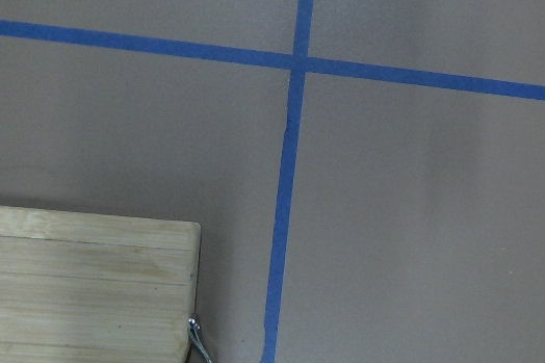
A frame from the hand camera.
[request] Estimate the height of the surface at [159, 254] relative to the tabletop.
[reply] 1.9cm
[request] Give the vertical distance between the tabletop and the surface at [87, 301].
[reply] 1.9cm
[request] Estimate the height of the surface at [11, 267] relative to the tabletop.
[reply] 1.8cm
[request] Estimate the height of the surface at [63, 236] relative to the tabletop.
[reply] 1.8cm
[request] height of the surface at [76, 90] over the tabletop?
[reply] 0.0cm
